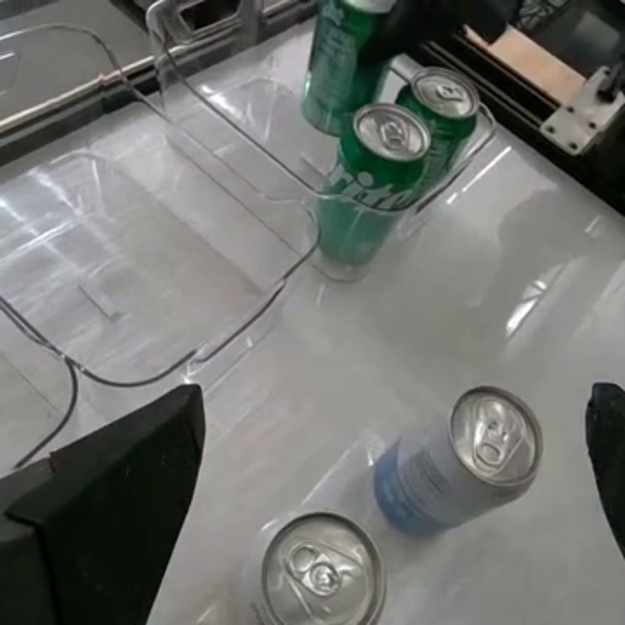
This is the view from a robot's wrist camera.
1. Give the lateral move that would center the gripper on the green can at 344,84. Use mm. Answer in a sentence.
To line the gripper up with the green can at 344,84, it needs to move 12 mm to the left.
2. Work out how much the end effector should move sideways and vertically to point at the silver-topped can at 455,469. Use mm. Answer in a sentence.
Getting the TCP in line with the silver-topped can at 455,469 takes 45 mm to the right and 115 mm down.
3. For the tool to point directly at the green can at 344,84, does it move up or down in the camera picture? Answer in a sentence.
In the gripper's camera frame, the direction toward the green can at 344,84 is up.
